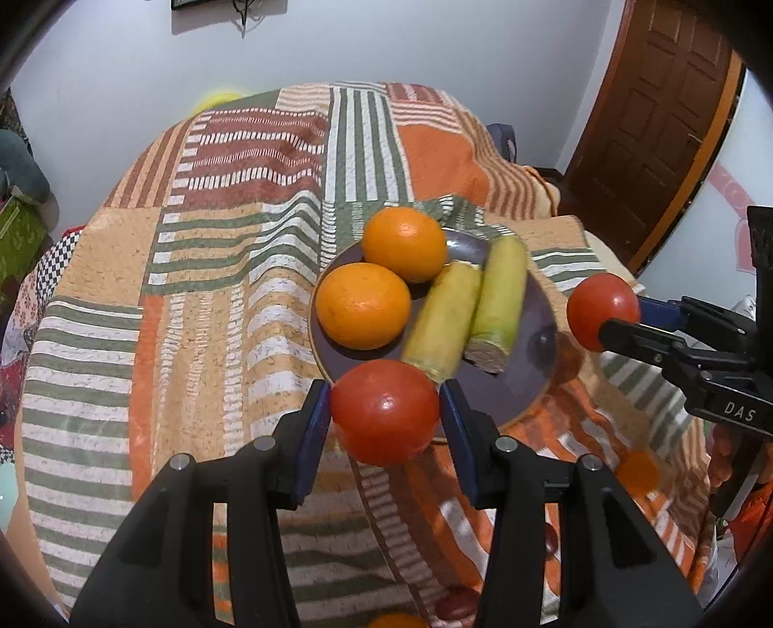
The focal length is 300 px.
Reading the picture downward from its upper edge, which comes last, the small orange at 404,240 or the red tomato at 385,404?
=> The red tomato
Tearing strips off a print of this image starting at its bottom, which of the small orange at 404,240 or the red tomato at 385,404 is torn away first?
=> The red tomato
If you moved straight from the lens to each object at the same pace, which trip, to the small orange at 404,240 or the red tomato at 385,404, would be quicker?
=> The red tomato
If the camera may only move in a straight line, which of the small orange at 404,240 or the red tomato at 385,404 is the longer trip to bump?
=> The small orange
